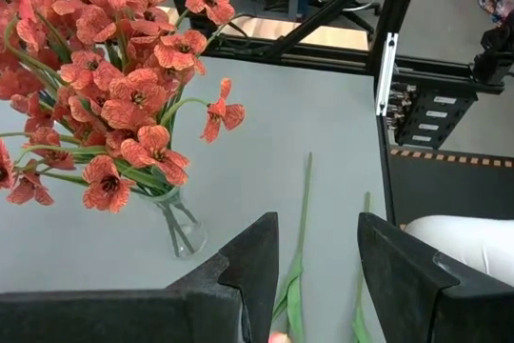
> To set a cup down right next to the red flower at x=145, y=152, which side of the image should it go on, right or left?
Left
> After trading the spots of the red flower at x=145, y=152 and the red blossom at x=228, y=114, which way would the red flower at x=145, y=152 have moved in the picture, left or right?
Right
> If I crop the image to keep only what lies left of the gripper, will the red blossom at x=228, y=114 still be in the crop?
Yes
